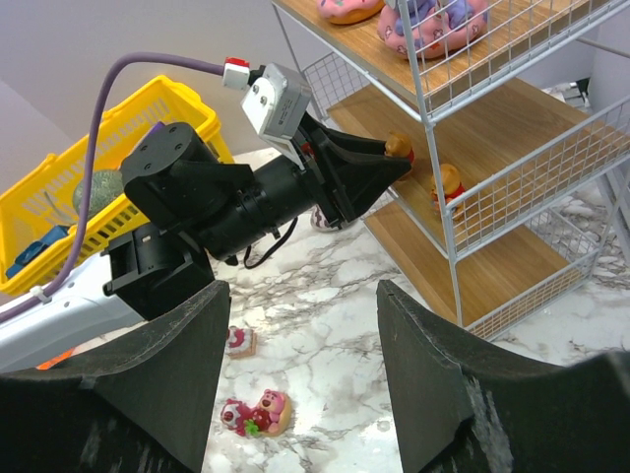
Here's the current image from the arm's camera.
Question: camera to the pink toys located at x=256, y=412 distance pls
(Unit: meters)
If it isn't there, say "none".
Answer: Roughly 0.533 meters.

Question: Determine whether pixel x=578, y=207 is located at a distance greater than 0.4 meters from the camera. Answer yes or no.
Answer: Yes

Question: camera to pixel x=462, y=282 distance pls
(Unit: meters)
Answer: About 0.571 meters.

